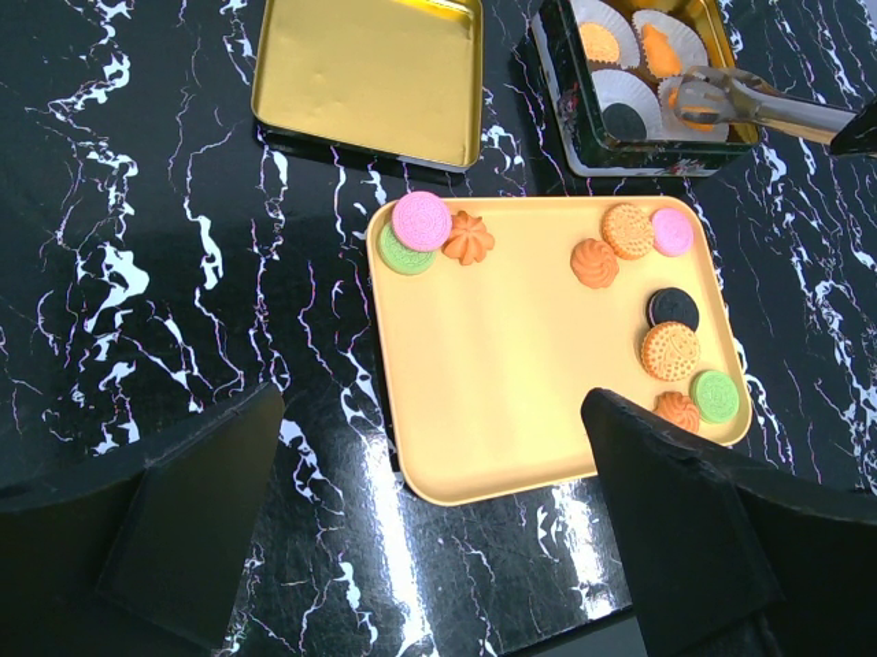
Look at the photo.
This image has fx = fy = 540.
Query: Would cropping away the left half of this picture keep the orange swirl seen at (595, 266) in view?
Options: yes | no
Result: yes
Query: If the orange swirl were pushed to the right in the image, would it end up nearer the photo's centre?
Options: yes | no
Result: no
